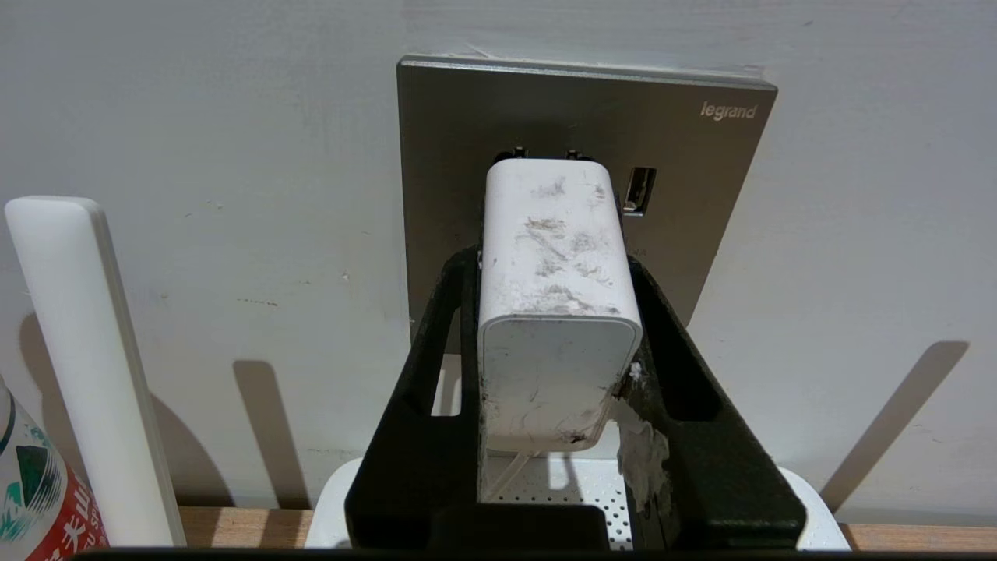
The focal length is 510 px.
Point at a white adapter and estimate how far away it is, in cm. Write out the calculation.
Location: (556, 227)
Edge pixels: (479, 306), (637, 306)
Span in the image = 637 - 479 = 158 px
Real span: about 3.0 cm
Distance = focal length * real span / span in the image = 510 * 3.0 / 158 = 9.7 cm
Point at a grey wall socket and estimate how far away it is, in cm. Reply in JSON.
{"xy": [701, 187], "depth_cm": 12.6}
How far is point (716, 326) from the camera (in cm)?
16.5
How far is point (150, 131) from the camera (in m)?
0.125
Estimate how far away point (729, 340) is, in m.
0.169
